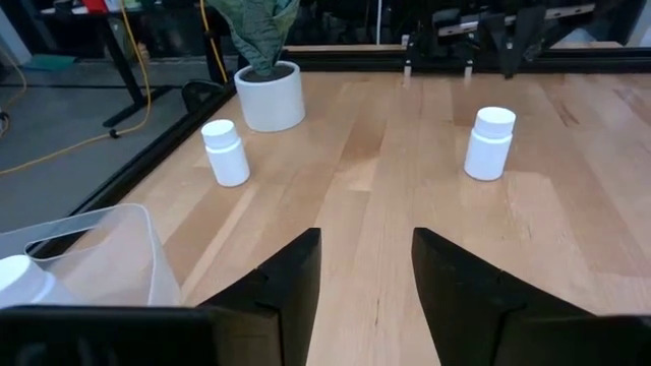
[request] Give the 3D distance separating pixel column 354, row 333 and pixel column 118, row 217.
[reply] about 19.5 cm
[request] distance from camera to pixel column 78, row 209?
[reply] about 34.6 cm
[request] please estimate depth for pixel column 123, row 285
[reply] about 28.3 cm
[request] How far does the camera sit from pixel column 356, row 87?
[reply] about 57.6 cm
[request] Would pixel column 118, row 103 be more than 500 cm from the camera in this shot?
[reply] no
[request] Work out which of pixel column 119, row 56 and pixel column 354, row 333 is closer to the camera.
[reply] pixel column 354, row 333
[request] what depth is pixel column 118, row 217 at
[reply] about 24.6 cm
